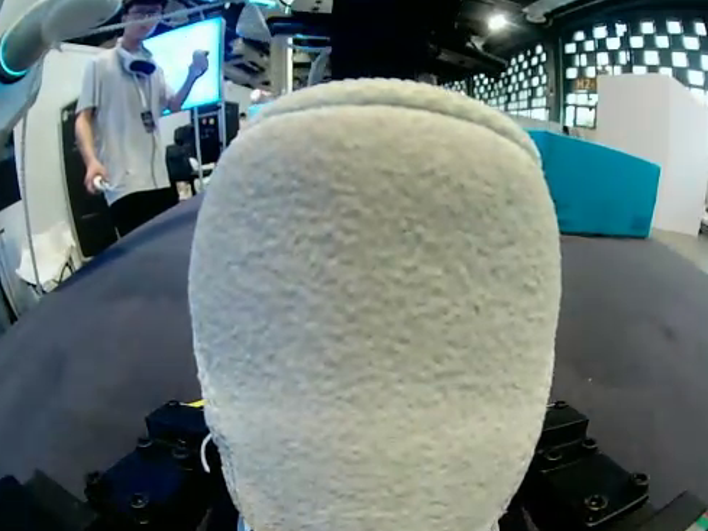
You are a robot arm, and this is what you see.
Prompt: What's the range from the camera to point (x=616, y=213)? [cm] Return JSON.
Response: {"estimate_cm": 34.2}

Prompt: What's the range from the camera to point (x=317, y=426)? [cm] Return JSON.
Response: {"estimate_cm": 4.5}

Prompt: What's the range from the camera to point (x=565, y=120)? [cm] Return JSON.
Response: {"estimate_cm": 472.7}

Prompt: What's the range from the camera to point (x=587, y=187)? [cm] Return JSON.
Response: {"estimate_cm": 32.6}

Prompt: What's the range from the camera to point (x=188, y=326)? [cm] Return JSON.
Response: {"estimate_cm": 19.3}

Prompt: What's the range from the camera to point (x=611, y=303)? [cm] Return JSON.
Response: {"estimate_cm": 19.6}

